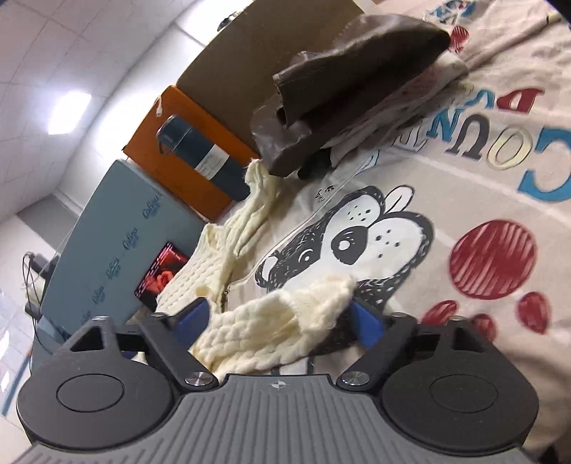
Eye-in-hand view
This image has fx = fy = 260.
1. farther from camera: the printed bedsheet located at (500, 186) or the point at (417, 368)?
printed bedsheet located at (500, 186)
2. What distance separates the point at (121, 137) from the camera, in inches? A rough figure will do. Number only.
128
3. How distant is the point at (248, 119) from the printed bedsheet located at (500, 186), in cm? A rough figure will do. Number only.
51
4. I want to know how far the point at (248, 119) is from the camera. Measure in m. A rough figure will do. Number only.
0.53
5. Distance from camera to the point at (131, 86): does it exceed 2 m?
Yes
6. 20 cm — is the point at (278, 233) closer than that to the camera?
No
